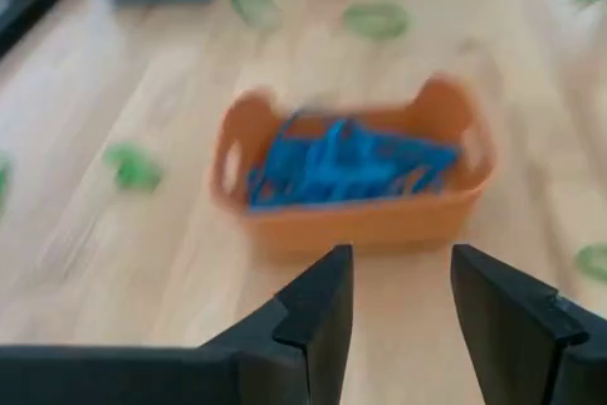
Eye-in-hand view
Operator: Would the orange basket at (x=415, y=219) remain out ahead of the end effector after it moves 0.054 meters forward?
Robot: yes
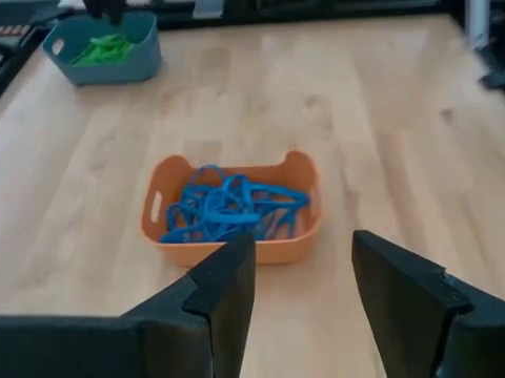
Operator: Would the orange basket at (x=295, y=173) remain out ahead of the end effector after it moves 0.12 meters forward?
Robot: yes
